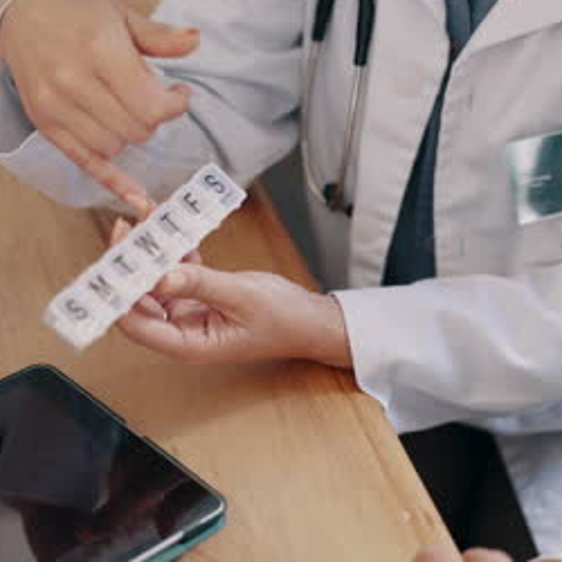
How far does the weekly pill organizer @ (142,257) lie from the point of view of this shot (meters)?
0.877 meters
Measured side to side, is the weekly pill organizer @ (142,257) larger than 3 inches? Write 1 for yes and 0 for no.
0
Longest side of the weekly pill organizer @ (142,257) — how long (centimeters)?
13.1 centimeters
